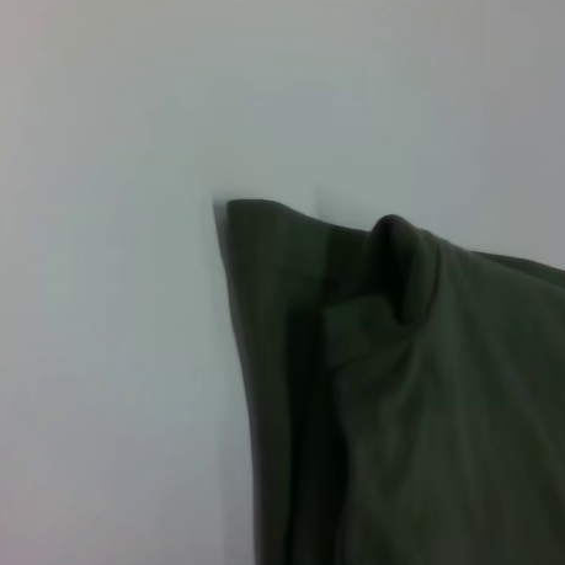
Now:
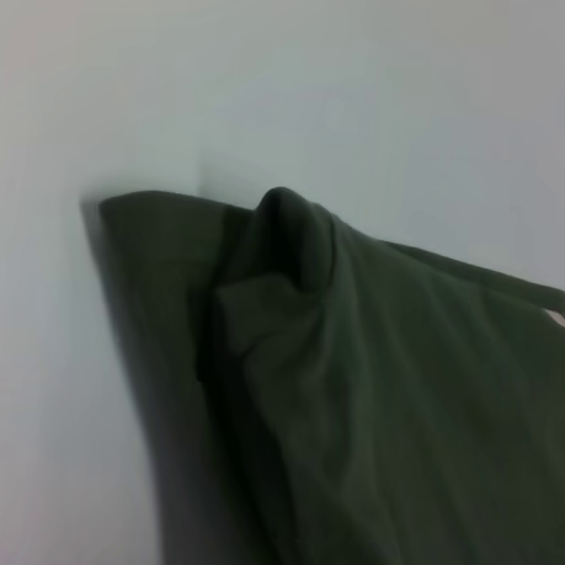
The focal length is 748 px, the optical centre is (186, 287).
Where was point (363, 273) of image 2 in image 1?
[475, 287]
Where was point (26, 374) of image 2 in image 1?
[179, 388]
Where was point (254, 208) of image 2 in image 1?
[368, 231]
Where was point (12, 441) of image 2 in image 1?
[171, 447]
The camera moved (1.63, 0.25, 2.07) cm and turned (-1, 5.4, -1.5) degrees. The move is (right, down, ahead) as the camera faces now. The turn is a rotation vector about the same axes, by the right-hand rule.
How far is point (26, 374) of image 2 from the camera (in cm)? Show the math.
In image 1: (179, 388)
Lens distortion: small
Without the rotation = (179, 388) rotated by (1, -5.4, 1.5) degrees = (106, 374)
Disparity in x = 106 − 26 = 80 px
Pixels from centre = 106 − 186 = -80 px
Depth = (focal length × move right − pixels from centre × move ahead) ÷ disparity = (748 × 1.63 − (-80) × 2.07) ÷ 80 = (1219.24 − (-165.6)) ÷ 80 = 1384.84 ÷ 80 = 17.3 cm
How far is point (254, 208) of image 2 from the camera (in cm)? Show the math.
In image 1: (368, 231)
Lens distortion: small
Without the rotation = (368, 231) rotated by (1, -5.4, 1.5) degrees = (297, 223)
Disparity in x = 297 − 254 = 43 px
Pixels from centre = 297 − 186 = 111 px
Depth = (focal length × move right − pixels from centre × move ahead) ÷ disparity = (748 × 1.63 − 111 × 2.07) ÷ 43 = (1219.24 − 229.77) ÷ 43 = 989.47 ÷ 43 = 23.0 cm
